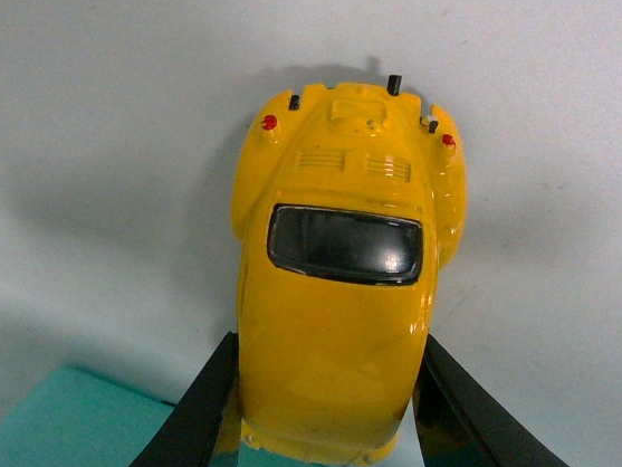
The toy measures four centimetres across.
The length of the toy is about eight centimetres.
